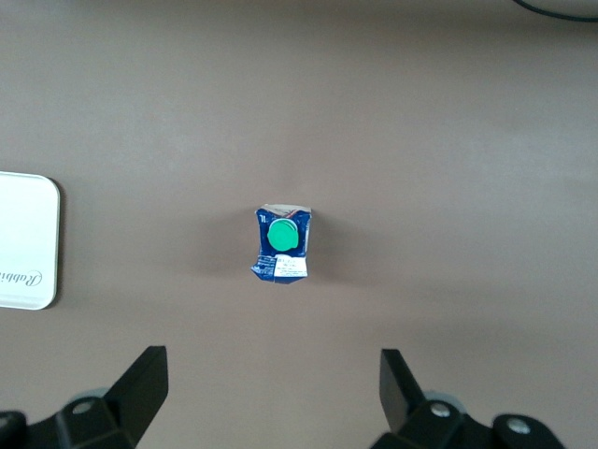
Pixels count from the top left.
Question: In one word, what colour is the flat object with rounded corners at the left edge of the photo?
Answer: White

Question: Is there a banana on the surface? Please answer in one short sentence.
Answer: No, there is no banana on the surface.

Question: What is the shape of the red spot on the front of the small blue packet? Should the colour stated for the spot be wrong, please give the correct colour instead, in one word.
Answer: Green

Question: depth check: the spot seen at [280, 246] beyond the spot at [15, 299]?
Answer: No.

